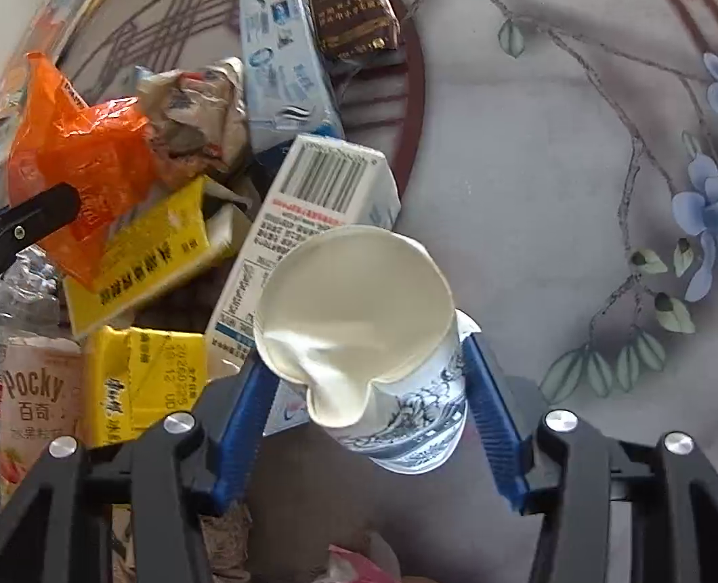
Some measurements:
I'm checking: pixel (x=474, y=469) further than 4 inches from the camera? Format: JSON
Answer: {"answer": true}
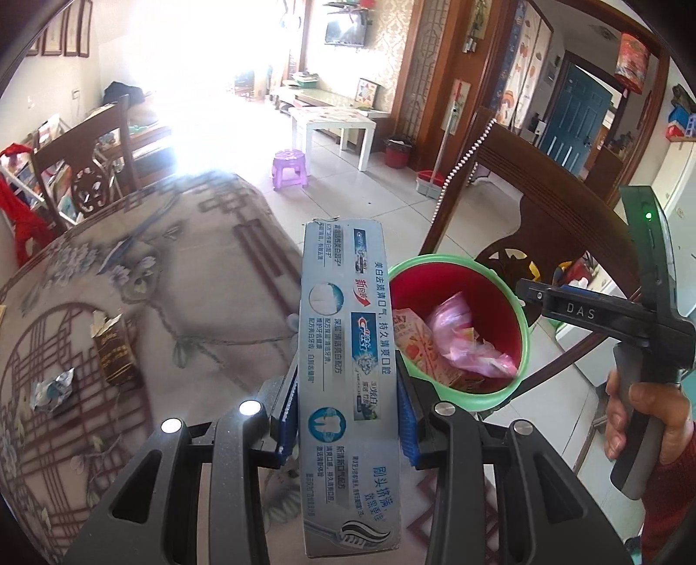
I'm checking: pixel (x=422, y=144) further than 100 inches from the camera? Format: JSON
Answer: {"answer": false}
